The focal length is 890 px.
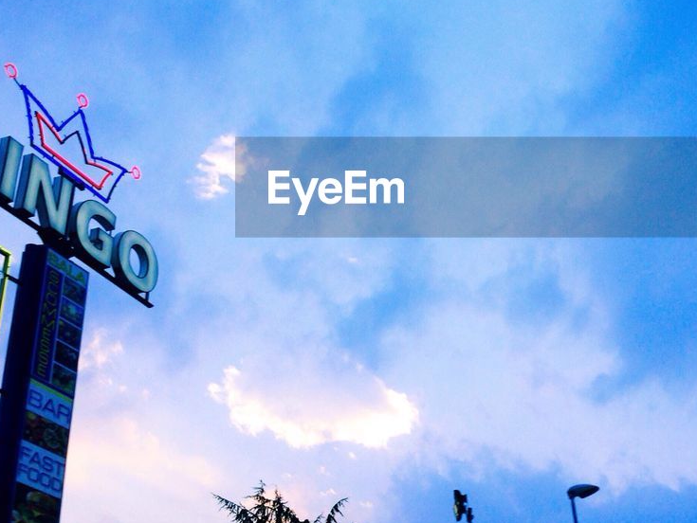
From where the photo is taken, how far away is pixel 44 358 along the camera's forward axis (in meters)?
29.9

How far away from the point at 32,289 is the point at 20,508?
7.08 m

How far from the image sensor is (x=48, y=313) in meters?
30.7

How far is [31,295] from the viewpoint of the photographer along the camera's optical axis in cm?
3056

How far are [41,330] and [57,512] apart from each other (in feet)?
18.6

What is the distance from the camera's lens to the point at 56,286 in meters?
31.6

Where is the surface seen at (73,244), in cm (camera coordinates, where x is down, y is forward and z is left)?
(-67, 3334, 993)

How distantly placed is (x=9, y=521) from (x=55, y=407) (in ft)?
13.2

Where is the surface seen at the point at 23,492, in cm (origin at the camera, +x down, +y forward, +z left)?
(669, 2767, 947)

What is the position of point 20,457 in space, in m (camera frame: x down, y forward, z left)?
(5.73, 27.88, 9.66)

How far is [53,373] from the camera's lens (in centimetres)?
3012

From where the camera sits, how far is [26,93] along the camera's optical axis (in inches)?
1327

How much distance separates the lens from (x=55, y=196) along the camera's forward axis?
3298 centimetres

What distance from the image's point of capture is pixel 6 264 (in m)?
30.0

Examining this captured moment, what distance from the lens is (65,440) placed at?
29830 mm
